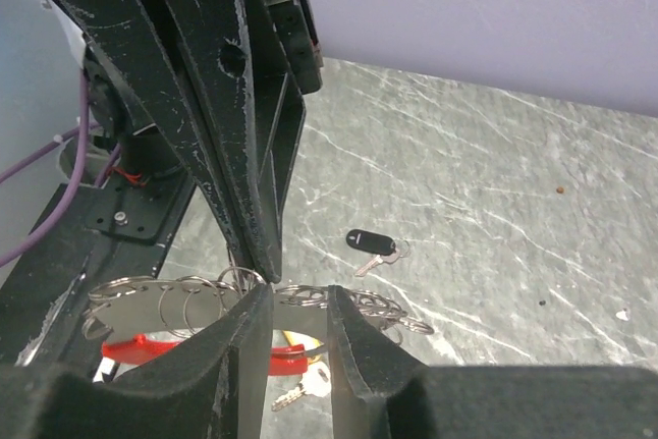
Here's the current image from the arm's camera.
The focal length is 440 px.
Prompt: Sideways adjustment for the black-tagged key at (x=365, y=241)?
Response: 0.055 m to the right

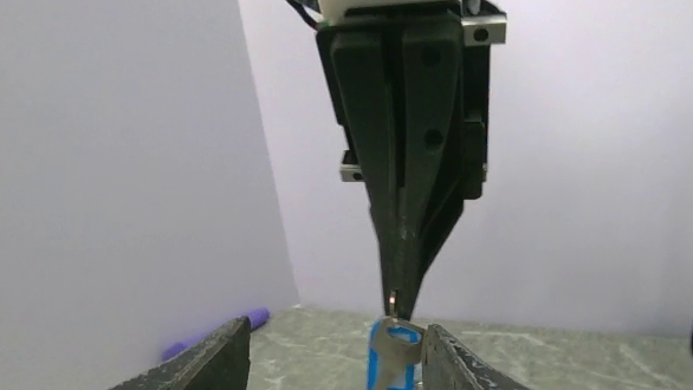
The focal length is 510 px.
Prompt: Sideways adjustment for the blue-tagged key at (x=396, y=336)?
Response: 0.024 m to the right

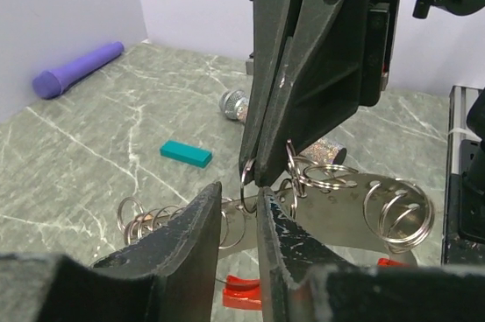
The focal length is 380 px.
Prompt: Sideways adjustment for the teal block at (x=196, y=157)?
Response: 0.079 m to the left

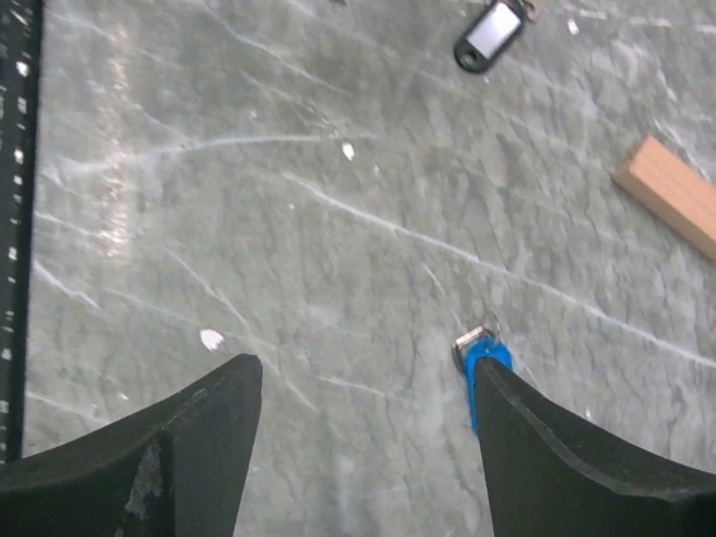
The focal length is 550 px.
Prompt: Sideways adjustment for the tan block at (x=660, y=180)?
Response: 0.144 m to the right

